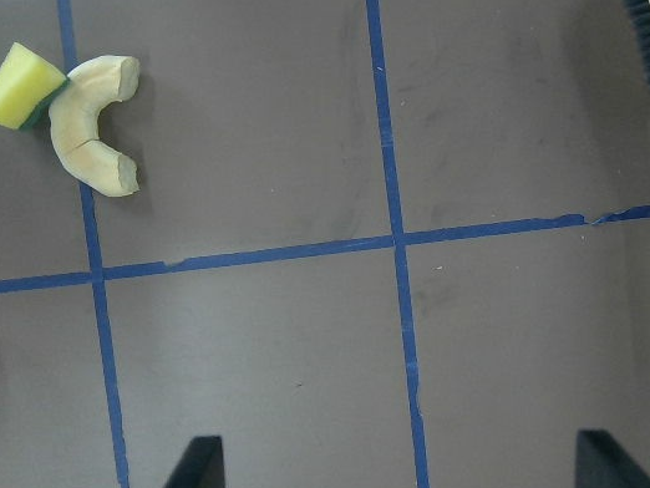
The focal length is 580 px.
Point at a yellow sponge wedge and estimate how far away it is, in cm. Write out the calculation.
Location: (21, 86)
Edges: (2, 125), (43, 58)
Apparent span = √((43 − 2)² + (125 − 58)²) = 79 px
True span ≈ 5.9 cm
Depth = focal length × true span / apparent span = 580 × 5.9 / 79 = 43.3 cm
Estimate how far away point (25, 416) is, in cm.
46.9
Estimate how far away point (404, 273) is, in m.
0.472
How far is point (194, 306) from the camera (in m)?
0.469
